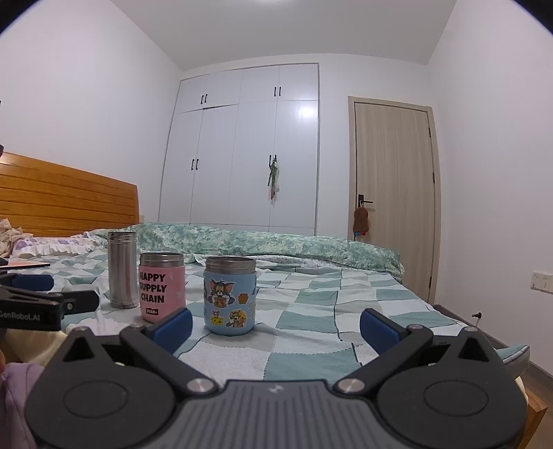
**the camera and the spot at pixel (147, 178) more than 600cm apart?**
no

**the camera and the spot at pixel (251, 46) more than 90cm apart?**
yes

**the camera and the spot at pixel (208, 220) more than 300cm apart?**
no

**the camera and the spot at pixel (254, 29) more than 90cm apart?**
yes

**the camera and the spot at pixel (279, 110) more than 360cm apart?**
no

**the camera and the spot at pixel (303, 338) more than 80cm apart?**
no

